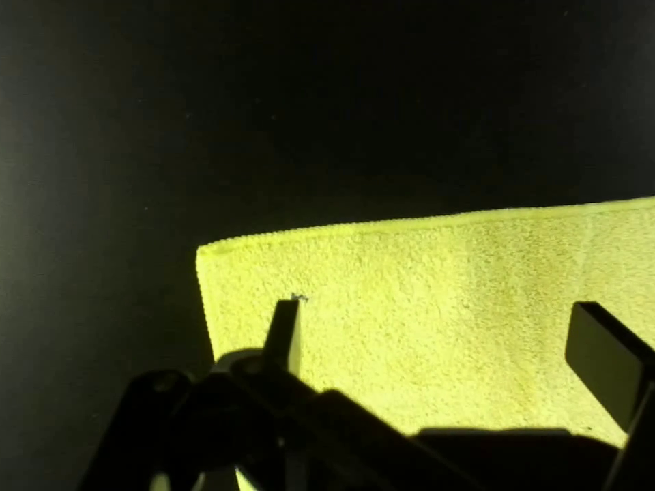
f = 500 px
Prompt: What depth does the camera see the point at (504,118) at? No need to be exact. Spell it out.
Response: two hundred fifty-five millimetres

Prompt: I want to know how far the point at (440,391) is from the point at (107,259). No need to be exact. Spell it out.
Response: one hundred seventy-nine millimetres

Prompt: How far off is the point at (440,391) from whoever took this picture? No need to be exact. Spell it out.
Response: two hundred sixty-four millimetres

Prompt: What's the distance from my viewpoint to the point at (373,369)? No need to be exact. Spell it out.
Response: two hundred sixty-one millimetres

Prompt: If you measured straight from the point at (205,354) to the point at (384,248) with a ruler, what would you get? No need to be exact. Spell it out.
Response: one hundred seven millimetres

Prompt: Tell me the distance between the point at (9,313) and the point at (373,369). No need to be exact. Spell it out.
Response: one hundred seventy-five millimetres

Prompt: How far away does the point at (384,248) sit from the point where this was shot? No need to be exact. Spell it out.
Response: two hundred fifty-three millimetres

